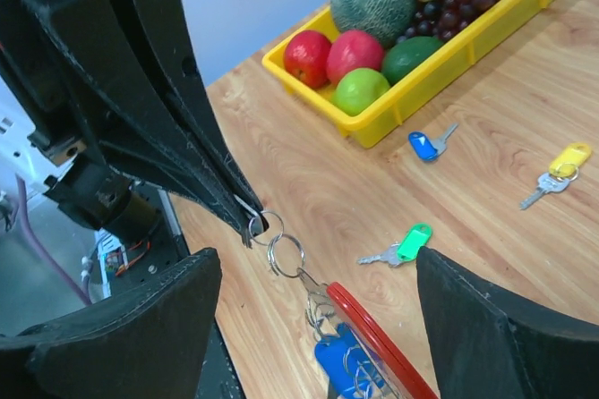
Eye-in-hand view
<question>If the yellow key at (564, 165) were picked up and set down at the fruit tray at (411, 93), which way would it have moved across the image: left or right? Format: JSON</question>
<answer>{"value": "left"}</answer>
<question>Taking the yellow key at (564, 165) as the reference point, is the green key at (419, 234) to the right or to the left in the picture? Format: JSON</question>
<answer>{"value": "left"}</answer>
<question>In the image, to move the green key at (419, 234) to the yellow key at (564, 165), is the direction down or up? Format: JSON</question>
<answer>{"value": "up"}</answer>
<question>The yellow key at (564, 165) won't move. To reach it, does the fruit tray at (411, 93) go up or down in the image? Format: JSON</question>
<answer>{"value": "down"}</answer>
